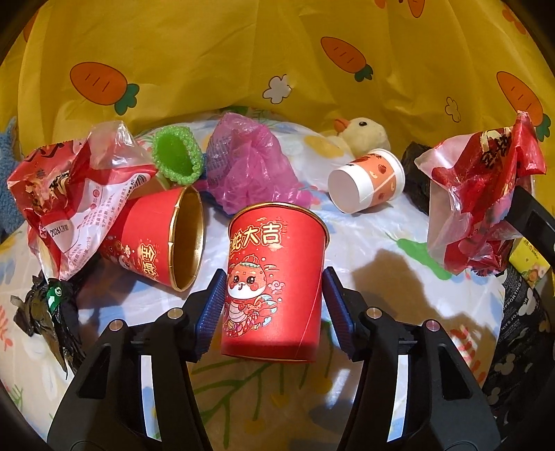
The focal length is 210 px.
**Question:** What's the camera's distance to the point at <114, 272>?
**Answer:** about 147 millimetres

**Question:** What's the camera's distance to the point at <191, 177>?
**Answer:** about 154 millimetres

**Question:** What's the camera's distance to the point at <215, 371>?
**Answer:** about 105 millimetres

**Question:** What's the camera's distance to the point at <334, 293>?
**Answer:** about 95 millimetres

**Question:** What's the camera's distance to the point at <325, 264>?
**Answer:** about 181 millimetres

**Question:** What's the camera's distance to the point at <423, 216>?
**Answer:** about 248 millimetres

